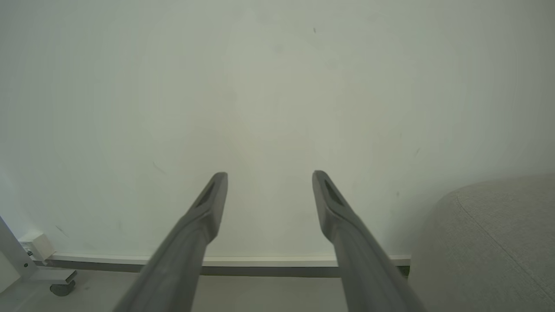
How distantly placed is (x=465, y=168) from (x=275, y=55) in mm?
409

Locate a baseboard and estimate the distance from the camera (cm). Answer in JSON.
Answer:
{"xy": [260, 262], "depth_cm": 56.5}

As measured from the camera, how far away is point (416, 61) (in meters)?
0.338

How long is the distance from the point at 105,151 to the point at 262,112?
405 mm

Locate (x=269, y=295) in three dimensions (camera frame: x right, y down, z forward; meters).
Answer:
(-0.024, 0.318, 0.543)

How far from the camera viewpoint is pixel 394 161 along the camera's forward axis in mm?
410

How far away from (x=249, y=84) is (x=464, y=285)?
43.0 centimetres

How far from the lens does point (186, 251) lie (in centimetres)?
6.8

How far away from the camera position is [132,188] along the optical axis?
539 mm

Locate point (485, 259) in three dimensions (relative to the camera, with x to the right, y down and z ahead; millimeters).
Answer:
(226, 96, 222)

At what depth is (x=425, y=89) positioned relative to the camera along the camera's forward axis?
13.89 inches

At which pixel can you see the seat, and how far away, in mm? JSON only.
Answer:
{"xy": [494, 242], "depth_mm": 224}

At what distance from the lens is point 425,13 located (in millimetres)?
311

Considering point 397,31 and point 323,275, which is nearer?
point 397,31

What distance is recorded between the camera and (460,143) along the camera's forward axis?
1.237 ft

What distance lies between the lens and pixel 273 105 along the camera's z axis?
1.321 feet

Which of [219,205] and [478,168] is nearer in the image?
[219,205]

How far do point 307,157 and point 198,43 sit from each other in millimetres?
292

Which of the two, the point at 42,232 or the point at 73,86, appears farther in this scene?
the point at 42,232
